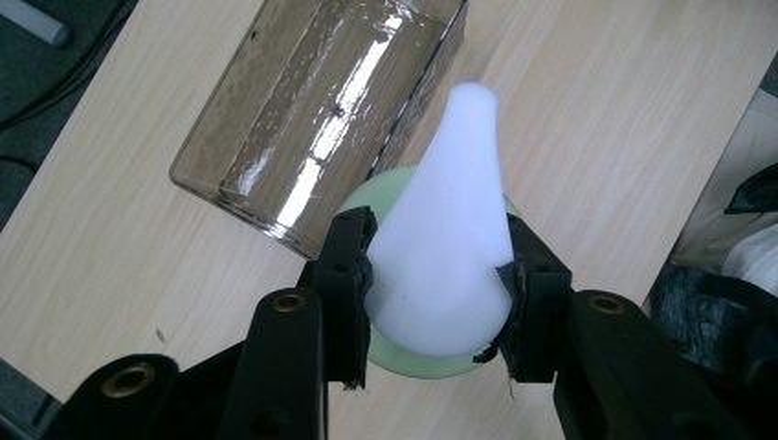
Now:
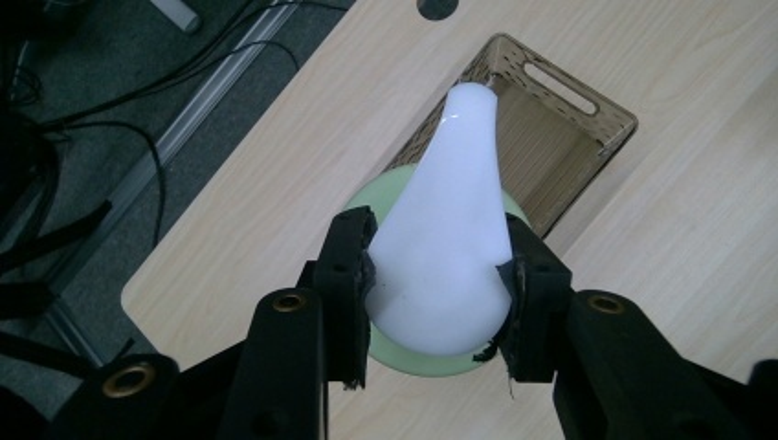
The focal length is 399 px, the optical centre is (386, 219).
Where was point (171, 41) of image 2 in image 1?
[41, 58]
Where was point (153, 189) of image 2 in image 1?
hidden
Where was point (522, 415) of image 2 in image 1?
hidden
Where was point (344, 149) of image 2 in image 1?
[192, 91]
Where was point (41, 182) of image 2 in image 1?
out of view
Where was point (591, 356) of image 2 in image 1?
on the gripper
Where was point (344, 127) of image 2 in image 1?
[188, 68]
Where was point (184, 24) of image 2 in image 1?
[51, 37]
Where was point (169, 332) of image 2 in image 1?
[23, 341]
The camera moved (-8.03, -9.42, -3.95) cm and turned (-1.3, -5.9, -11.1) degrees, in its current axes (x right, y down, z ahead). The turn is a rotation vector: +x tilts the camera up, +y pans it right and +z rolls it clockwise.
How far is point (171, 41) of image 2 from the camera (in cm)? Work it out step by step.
Same point in image 1: (41, 58)
Lens distortion: small
Without the rotation = (41, 58) rotated by (1.3, 5.9, 11.1) degrees = (138, 4)
Disparity in y = 4 - 41 = -37 px
Pixels from centre = 4 - 219 = -215 px
Depth = (focal length × move down - pixels from centre × move ahead) / disparity = (399 × (-9.42) - (-215) × (-3.95)) / (-37) = (-3758.58 - 849.25) / (-37) = -4607.83 / (-37) = 124.5 cm
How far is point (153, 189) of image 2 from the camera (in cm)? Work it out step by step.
Same point in image 1: hidden, so can't triangulate
Depth ≈ 121.9 cm
